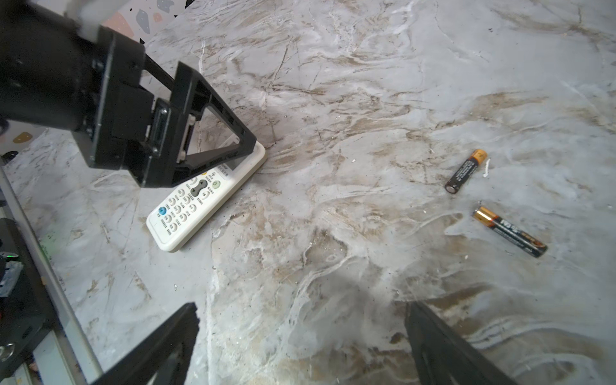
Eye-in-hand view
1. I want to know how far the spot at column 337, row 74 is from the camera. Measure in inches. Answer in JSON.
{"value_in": 10.9}
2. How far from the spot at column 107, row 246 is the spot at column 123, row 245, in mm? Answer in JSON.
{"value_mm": 21}
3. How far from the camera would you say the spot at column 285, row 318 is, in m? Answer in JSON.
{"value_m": 0.168}
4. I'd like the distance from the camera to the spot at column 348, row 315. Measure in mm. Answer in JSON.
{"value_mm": 160}
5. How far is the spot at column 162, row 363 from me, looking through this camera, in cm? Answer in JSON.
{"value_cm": 7.2}
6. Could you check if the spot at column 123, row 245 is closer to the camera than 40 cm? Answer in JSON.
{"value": true}
